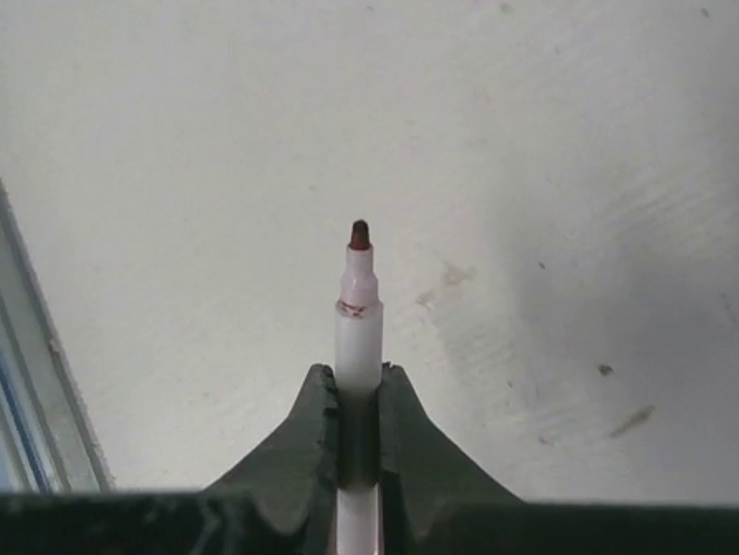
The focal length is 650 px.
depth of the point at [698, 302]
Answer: 6.8 in from the camera.
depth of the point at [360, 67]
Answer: 8.6 in from the camera.
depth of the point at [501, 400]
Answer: 8.0 in from the camera.
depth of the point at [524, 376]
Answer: 7.8 in from the camera.
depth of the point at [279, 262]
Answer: 9.5 in from the camera.
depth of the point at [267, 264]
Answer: 9.6 in from the camera.
